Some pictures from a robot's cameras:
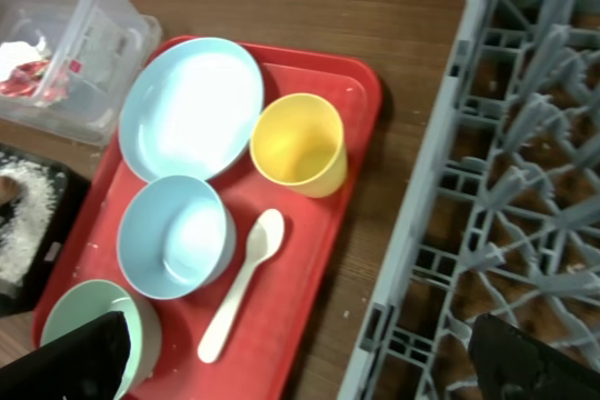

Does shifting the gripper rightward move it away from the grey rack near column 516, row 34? No.
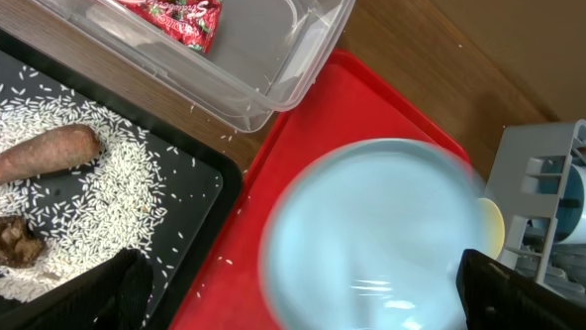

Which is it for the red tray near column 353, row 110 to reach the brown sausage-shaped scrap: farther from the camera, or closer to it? Closer.
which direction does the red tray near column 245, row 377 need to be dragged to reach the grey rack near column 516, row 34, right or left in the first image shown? Right.
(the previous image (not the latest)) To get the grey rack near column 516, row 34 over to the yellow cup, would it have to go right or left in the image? Left.
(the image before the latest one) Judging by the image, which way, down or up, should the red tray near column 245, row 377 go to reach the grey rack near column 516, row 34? Up.
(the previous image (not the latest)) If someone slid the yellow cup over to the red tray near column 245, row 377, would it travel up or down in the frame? Down.
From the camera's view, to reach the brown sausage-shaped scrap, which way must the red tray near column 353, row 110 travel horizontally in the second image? Left.
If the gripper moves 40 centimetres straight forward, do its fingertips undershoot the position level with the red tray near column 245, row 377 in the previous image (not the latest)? No.
